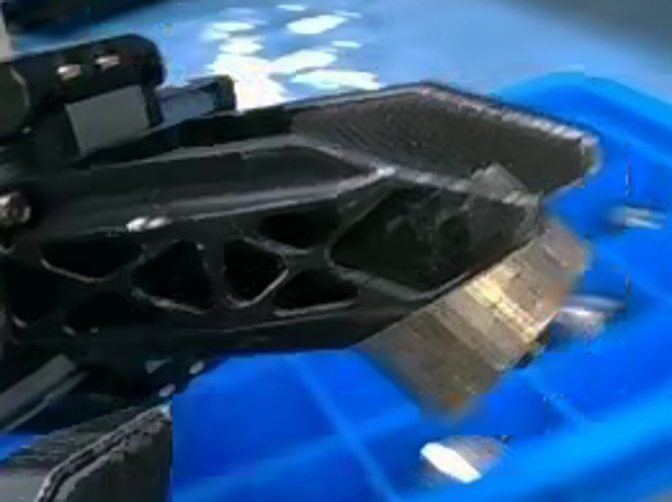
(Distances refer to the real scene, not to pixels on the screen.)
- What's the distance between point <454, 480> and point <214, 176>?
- 108 millimetres
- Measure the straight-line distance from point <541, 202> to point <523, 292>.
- 12 millimetres
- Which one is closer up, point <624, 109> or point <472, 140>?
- Point <472, 140>
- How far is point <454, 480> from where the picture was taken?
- 218 millimetres
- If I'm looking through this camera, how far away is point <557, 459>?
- 219 millimetres
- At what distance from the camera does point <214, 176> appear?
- 140 millimetres
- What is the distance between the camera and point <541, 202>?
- 133 millimetres
